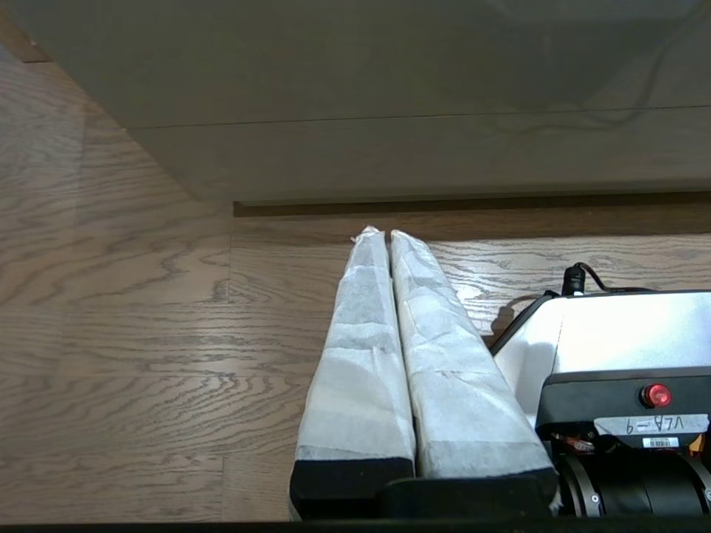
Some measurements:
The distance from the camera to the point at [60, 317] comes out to 85.1 cm.
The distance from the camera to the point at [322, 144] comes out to 63.7 cm.
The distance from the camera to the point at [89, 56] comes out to 44.2 cm.
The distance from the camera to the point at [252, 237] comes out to 88.1 cm.
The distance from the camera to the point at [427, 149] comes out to 65.7 cm.
